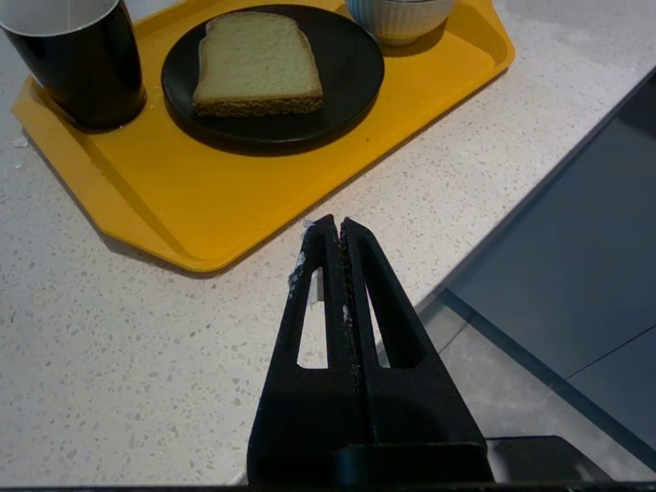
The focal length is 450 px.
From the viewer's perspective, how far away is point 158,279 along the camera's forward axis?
11.67 inches

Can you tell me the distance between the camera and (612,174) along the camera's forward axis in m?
0.657

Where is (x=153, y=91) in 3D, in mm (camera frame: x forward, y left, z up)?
(401, 164, 145)

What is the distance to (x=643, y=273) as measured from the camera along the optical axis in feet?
2.372

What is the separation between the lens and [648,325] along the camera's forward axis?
2.551ft

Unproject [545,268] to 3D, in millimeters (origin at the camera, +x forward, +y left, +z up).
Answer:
(869, -413, -44)

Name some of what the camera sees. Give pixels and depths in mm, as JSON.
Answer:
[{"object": "pale green bread", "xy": [256, 62], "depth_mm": 396}, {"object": "black mug", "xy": [78, 64], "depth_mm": 310}]

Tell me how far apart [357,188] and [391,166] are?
0.126ft

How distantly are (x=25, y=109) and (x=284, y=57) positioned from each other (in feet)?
0.737

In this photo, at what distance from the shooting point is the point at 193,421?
24.7 cm

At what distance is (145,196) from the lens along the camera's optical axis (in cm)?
33.3

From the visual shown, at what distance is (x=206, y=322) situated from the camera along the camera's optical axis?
281 millimetres

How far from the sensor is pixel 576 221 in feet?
2.465

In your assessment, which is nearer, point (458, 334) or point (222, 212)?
point (222, 212)

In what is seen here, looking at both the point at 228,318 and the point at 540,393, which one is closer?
the point at 228,318

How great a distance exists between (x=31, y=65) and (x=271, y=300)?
24.8 centimetres

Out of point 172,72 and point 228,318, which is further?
point 172,72

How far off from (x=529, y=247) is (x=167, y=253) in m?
0.754
